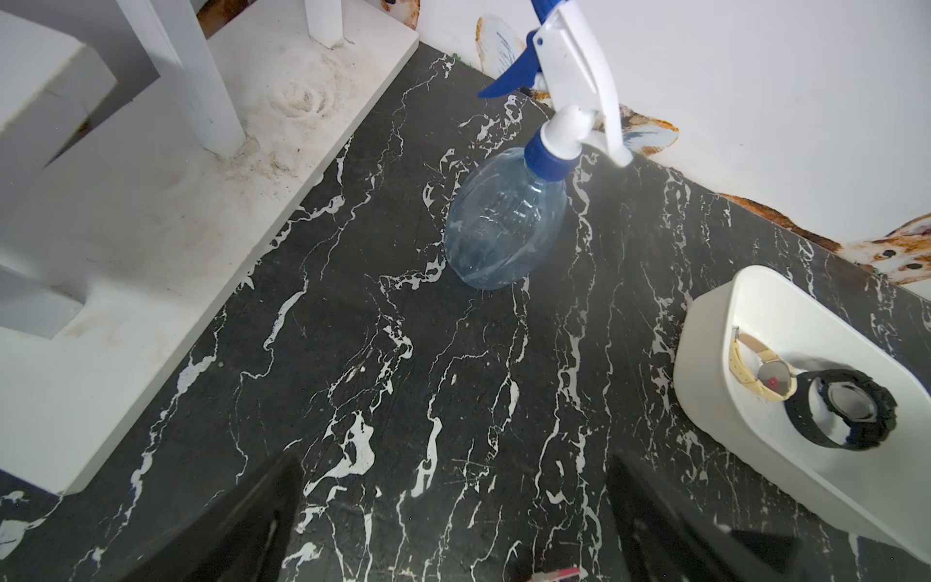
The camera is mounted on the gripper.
- I'm trying to figure out the layout here. Is the spray bottle at <503, 227> on the left or the right of the storage box at <701, 382> in the photo?
- left
- Which horizontal direction does the cream watch at <766, 374> take toward the spray bottle at <503, 227> in this image, right or left?
- left
- Destination is the spray bottle at <503, 227>. Moving the cream watch at <766, 374> there: closer to the camera or farther from the camera?
- closer
- quick one: in the image, would the spray bottle at <503, 227> go down or up to get to the cream watch at <766, 374>?
- down
- Would a 0.11 m forward shift leave the gripper's fingertips beyond the storage box at <701, 382>? Reply YES or NO.
- NO
